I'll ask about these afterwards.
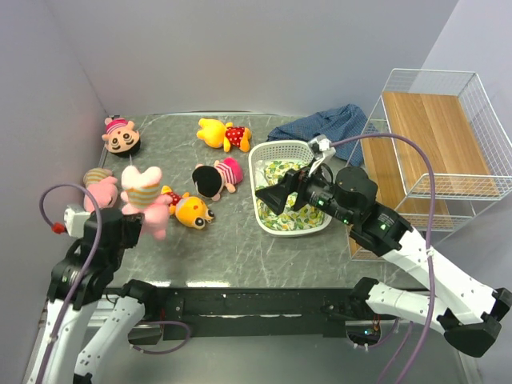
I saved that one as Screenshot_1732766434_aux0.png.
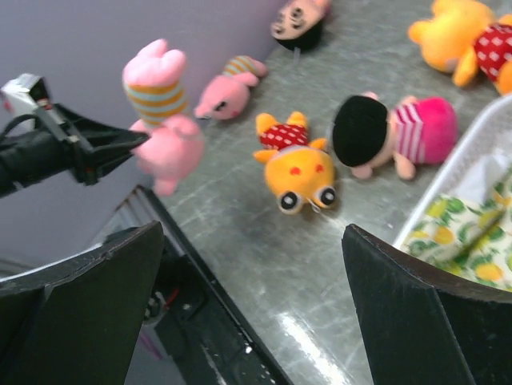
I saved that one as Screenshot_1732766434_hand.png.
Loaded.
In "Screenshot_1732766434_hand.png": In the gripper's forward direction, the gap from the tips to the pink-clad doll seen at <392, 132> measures 10.7 inches.
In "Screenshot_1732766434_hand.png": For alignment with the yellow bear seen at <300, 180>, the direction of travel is right.
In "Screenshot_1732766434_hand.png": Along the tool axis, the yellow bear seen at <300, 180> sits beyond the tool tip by 9.5 inches.
